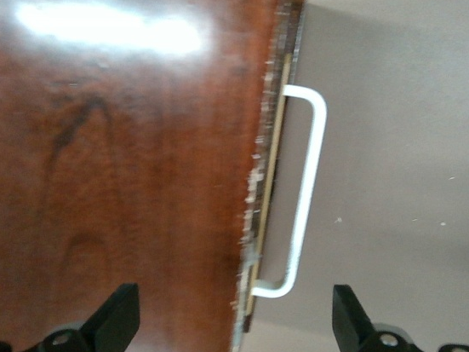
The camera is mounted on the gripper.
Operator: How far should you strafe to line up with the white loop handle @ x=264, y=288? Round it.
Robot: 2 cm to the right
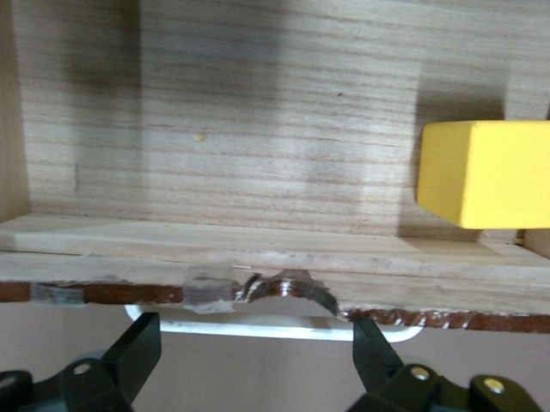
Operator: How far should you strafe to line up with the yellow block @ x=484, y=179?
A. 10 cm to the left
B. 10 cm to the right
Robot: B
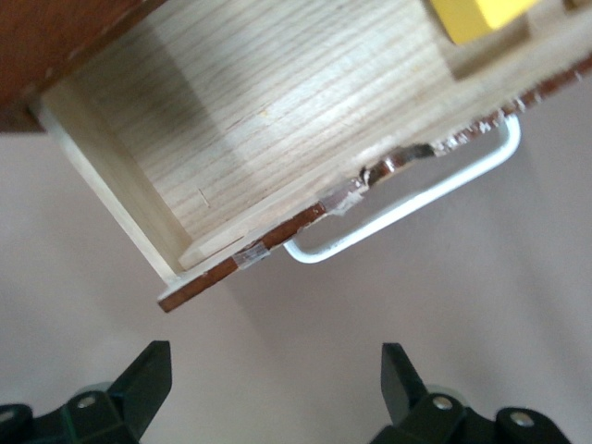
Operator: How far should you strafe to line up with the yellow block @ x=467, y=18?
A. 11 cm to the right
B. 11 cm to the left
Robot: A
